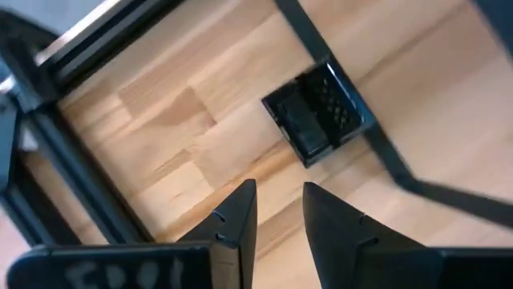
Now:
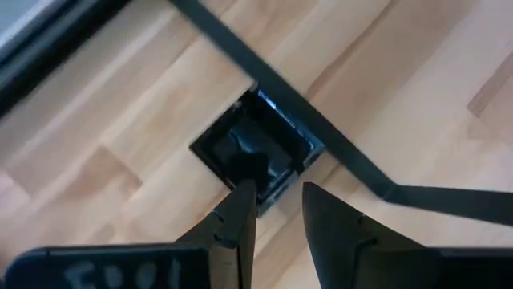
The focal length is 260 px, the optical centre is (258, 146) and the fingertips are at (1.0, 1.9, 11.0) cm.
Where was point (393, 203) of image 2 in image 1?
[408, 191]
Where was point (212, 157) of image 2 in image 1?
[275, 112]
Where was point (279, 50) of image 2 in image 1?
[339, 39]
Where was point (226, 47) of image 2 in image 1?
[295, 27]
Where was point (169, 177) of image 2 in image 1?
[239, 121]
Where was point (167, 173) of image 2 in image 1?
[237, 118]
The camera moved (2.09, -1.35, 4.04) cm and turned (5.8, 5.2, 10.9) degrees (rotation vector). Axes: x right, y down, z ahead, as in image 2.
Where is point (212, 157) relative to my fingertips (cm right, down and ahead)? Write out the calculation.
Match in image 1: (275, 112)
Lens distortion: small
Corrected for the turn = (275, 112) rotated by (-5.8, -5.2, -10.9) degrees = (247, 138)
Parallax in x = 247 - 212 = 35 px
Pixels from centre = 247 - 258 = -11 px
Depth = (focal length * move right - pixels from centre * move ahead) / parallax = (260 * 2.09 - (-11) * 4.04) / 35 = (543.4 - (-44.44)) / 35 = 587.84 / 35 = 16.8 cm
Right of the camera = (x - centre x) * depth / focal length = (212 - 258) * 16.8 / 260 = -3.0 cm
Down from the camera = (y - centre y) * depth / focal length = (157 - 146) * 16.8 / 260 = 0.7 cm
Offset = (right, down, depth) - fingertips = (-3.0, 0.7, 16.8) - (1.0, 1.9, 11.0) = (-4.0, -1.2, 5.8) cm
Is that point where the fingertips would close? no
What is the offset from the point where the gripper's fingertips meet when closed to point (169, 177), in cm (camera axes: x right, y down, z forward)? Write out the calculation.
Match in image 1: (239, 121)
Lens distortion: small
Corrected for the turn = (239, 121) rotated by (-5.8, -5.2, -10.9) degrees = (213, 153)
Parallax in x = 213 - 169 = 44 px
Pixels from centre = 213 - 258 = -45 px
Depth = (focal length * move right - pixels from centre * move ahead) / parallax = (260 * 2.09 - (-45) * 4.04) / 44 = (543.4 - (-181.8)) / 44 = 725.2 / 44 = 16.5 cm
Right of the camera = (x - centre x) * depth / focal length = (169 - 258) * 16.5 / 260 = -5.6 cm
Down from the camera = (y - centre y) * depth / focal length = (177 - 146) * 16.5 / 260 = 2.0 cm
Offset = (right, down, depth) - fingertips = (-5.6, 2.0, 16.5) - (1.0, 1.9, 11.0) = (-6.6, 0.1, 5.5) cm
Is that point where the fingertips would close? no
